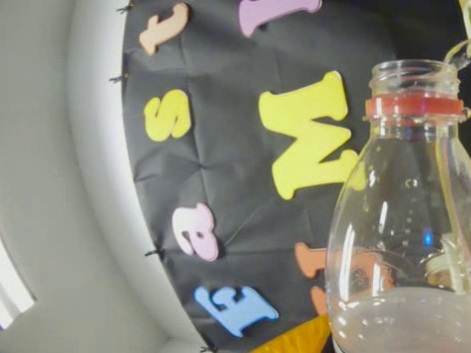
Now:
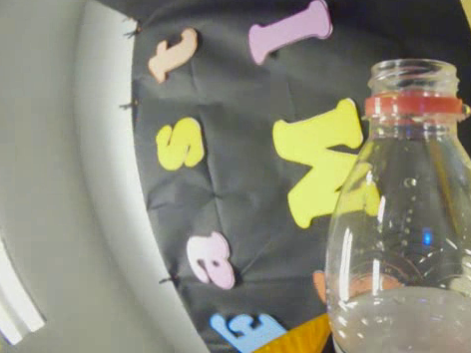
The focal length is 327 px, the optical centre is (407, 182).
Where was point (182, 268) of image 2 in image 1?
[167, 240]
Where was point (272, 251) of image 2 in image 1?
[256, 222]
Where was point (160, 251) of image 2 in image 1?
[146, 223]
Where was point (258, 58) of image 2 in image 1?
[247, 31]
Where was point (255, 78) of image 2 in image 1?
[244, 50]
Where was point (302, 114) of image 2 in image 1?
[289, 85]
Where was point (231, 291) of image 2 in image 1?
[214, 263]
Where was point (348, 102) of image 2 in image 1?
[335, 74]
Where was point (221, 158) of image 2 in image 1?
[207, 129]
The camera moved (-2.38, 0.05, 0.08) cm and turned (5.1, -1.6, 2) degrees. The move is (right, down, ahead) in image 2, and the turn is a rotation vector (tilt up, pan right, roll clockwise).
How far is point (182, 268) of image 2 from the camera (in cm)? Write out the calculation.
In image 1: (167, 240)
Lens distortion: too large to triangulate
Depth ≈ 106.0 cm
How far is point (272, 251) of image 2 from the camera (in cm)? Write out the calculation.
In image 1: (256, 222)
Lens distortion: too large to triangulate
Depth ≈ 96.0 cm
